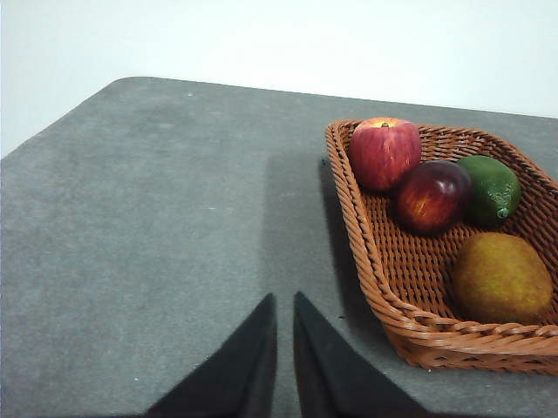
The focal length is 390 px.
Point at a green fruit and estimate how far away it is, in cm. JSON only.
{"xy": [490, 186], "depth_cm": 34.2}
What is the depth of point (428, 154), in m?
0.435
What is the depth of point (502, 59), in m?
0.677
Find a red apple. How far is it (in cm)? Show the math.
Position in the image: (384, 152)
Edge pixels: (384, 117), (384, 191)
Apparent size = 191 - 117 = 74 px
Real size ≈ 7.0 cm
Depth = focal length × real size / apparent size = 390 × 7.0 / 74 = 36.9 cm
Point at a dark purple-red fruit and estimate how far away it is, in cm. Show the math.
Position in the image: (433, 196)
Edge pixels: (413, 231), (451, 162)
Apparent size = √((451 - 413)² + (231 - 162)²) = 79 px
Real size ≈ 6.6 cm
Depth = focal length × real size / apparent size = 390 × 6.6 / 79 = 32.6 cm
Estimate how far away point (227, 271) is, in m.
0.299
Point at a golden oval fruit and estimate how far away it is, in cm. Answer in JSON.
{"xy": [501, 279], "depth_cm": 24.5}
